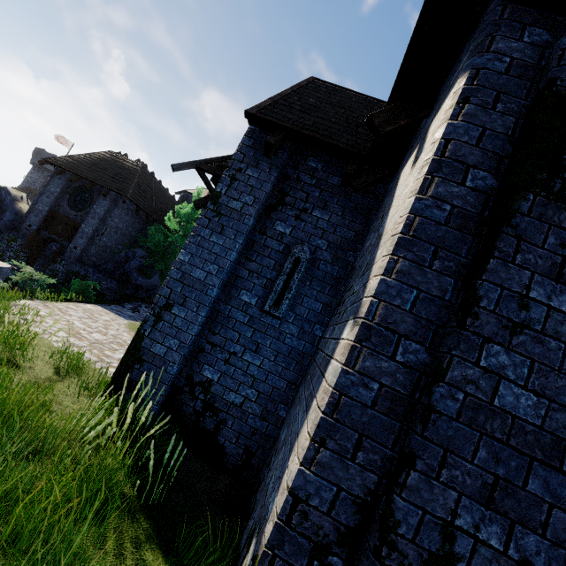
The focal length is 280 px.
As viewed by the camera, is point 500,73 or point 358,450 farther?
point 500,73

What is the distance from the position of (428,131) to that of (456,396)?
2791 mm

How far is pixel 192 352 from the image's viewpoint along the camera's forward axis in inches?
202

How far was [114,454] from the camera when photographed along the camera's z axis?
3555 mm

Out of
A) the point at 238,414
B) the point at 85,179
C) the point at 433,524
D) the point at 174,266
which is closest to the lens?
the point at 433,524

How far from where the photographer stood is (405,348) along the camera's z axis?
2.06 meters

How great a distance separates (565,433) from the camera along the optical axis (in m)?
1.72

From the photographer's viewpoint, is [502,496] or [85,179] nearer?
[502,496]

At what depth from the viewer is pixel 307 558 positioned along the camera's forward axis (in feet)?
6.08

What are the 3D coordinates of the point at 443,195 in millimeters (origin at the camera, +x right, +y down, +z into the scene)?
(1281, -702, 2258)

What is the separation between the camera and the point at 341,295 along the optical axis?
15.6 ft

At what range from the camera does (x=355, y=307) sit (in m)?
2.60

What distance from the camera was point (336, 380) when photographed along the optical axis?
6.80ft

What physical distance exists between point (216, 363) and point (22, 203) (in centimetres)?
2432

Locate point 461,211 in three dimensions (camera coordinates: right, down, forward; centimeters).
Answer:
(140, -56, 222)

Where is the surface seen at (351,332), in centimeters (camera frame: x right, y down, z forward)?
(54, 39, 222)

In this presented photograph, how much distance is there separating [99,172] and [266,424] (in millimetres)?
22021

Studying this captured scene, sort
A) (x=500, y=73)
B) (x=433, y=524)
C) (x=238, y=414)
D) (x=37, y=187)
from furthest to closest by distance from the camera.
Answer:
(x=37, y=187) → (x=238, y=414) → (x=500, y=73) → (x=433, y=524)

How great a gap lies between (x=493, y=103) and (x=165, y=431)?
20.1 feet

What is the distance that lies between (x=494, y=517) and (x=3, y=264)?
15.9 meters

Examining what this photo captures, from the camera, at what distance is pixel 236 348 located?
16.8 ft

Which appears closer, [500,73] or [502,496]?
[502,496]

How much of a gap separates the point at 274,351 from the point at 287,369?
38 cm
